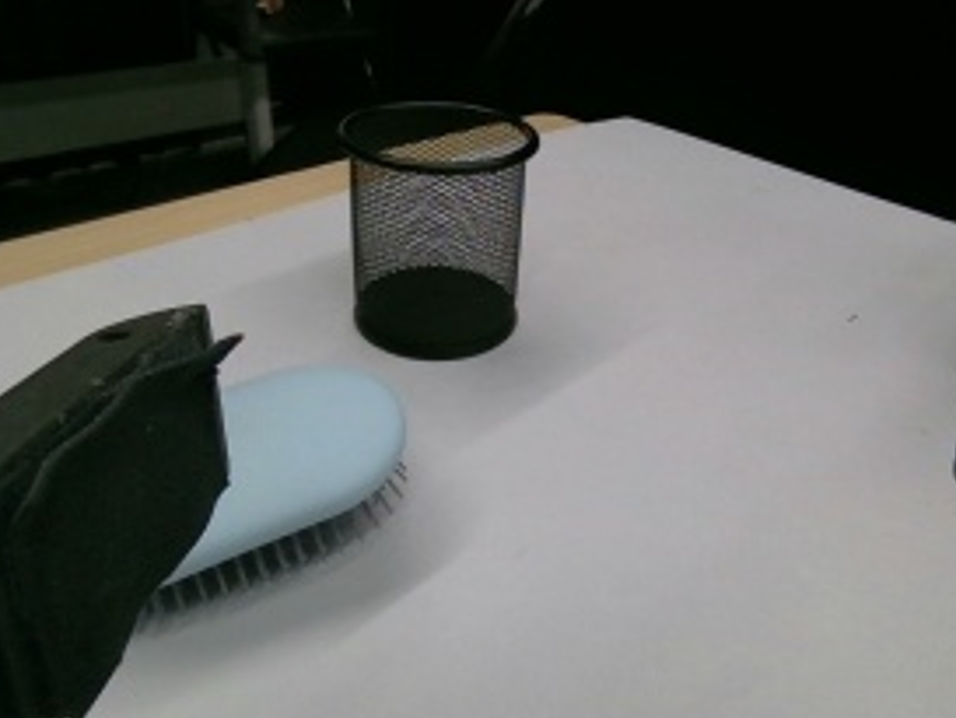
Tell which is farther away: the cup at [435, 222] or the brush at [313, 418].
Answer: The cup lies farther out.
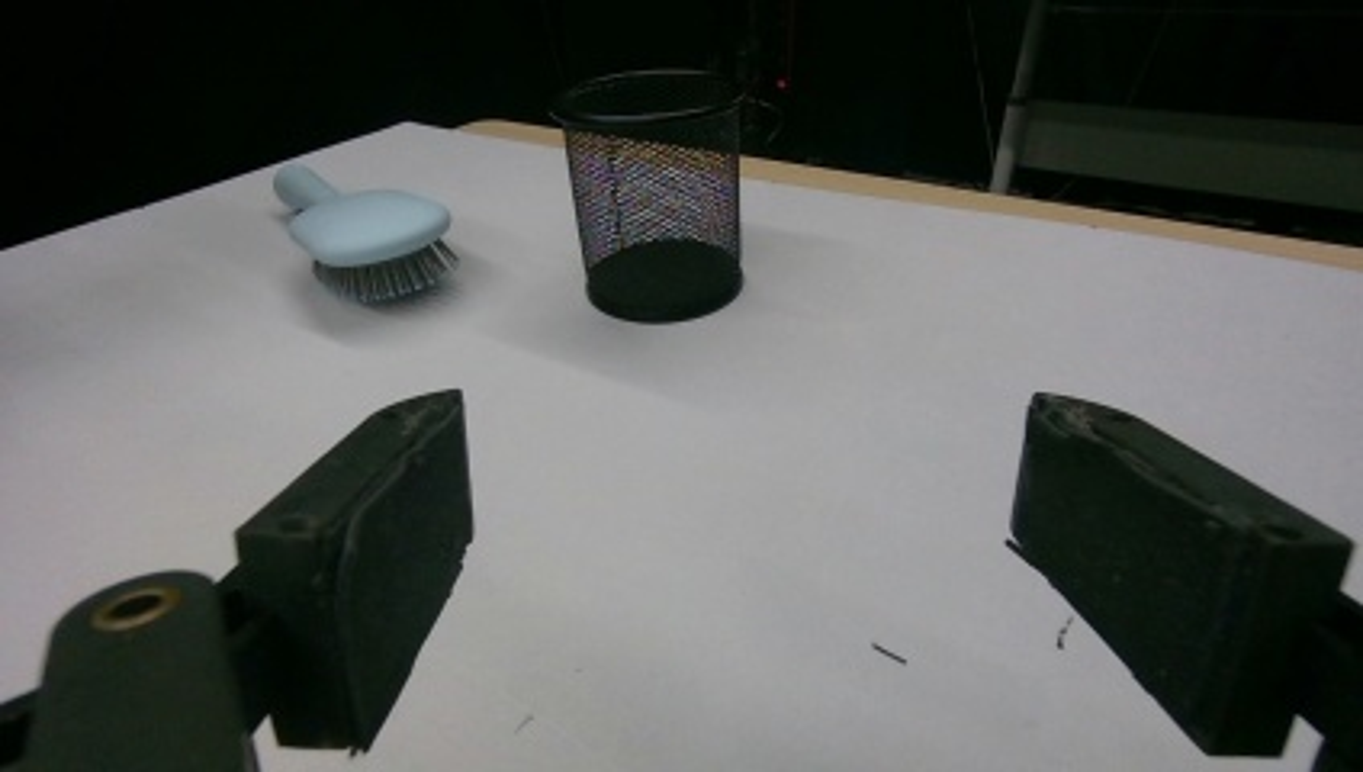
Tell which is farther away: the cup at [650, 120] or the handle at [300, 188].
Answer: The handle lies farther out.
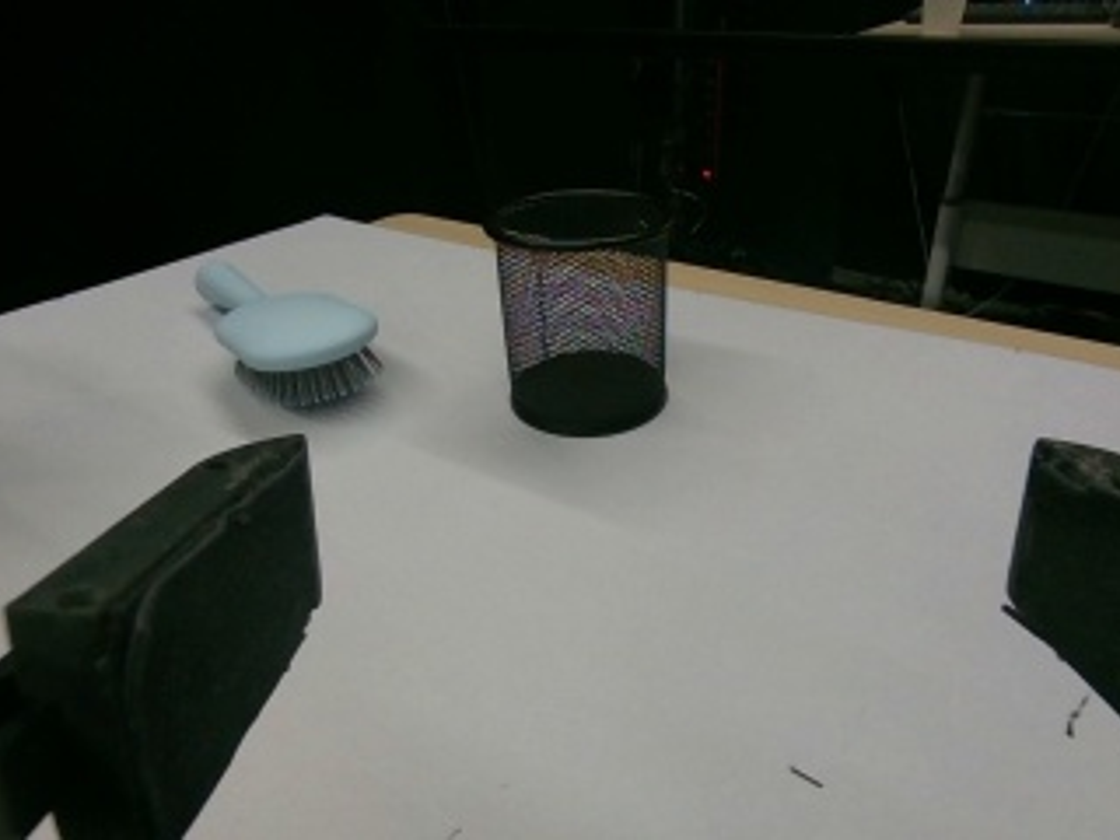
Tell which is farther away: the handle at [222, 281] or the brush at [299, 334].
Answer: The handle lies farther out.
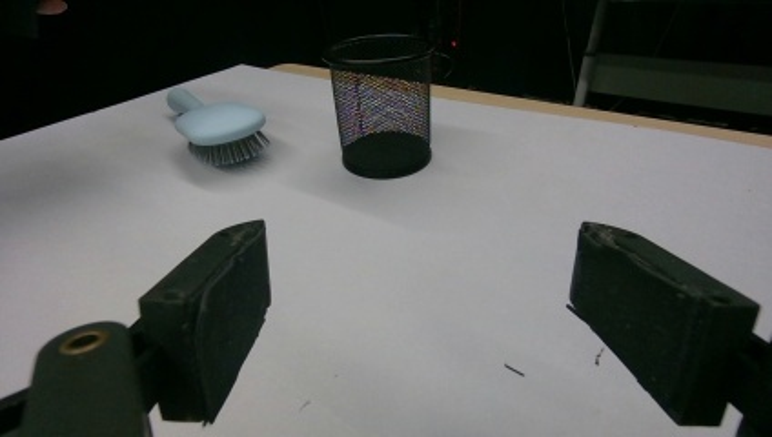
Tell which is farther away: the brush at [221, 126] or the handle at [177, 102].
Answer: The handle lies farther out.
